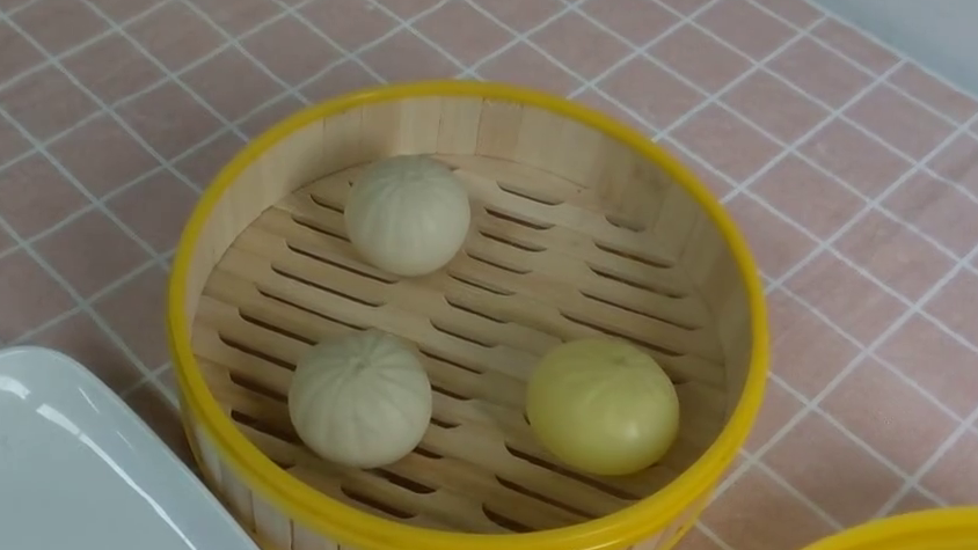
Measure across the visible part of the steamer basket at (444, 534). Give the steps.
Real size ≈ 21.8 cm
Edge pixels: (181, 398), (762, 304)
Apparent size = √((762 − 181)² + (398 − 304)²) = 589 px
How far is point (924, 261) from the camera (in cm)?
49.6
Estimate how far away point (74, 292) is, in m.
0.477
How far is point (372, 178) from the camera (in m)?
0.436
